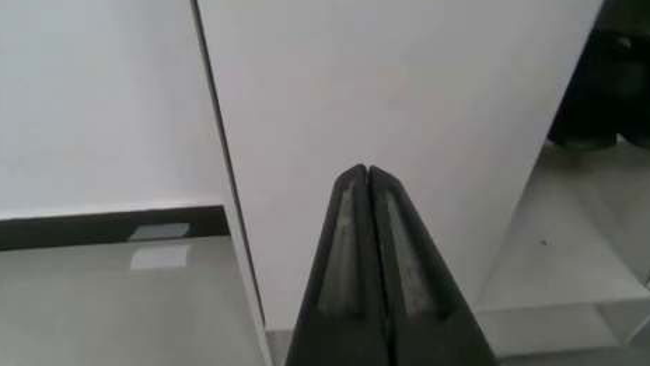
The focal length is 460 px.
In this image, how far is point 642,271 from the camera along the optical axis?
50.9cm

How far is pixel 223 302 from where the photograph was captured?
615mm

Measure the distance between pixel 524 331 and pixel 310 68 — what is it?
482 mm

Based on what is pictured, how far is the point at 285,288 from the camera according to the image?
44.8 cm

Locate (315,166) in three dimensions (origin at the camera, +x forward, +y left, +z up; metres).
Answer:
(0.341, 0.007, 0.012)

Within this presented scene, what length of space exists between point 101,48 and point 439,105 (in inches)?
14.81

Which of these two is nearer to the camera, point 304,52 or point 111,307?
point 304,52

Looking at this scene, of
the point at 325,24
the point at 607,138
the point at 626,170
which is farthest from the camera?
the point at 626,170

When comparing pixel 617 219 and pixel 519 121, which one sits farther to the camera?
pixel 617 219

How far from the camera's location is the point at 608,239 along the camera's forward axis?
554 mm

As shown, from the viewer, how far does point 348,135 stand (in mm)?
324

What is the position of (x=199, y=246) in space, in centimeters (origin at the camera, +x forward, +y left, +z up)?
(67.3, 18.5, -9.3)

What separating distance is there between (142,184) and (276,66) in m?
0.43

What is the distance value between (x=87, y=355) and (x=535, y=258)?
0.56m

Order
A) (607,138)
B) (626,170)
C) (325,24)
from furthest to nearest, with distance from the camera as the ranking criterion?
(626,170), (607,138), (325,24)

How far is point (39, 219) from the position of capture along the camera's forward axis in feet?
2.14

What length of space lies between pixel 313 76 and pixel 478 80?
0.11m

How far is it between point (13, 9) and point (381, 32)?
0.40m

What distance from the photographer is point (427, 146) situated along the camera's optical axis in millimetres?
336

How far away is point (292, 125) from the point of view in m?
0.31

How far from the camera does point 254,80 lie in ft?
0.94

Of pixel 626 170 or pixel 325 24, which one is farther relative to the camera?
pixel 626 170

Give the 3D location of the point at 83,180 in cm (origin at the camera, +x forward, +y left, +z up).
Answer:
(62.4, 32.9, 0.3)
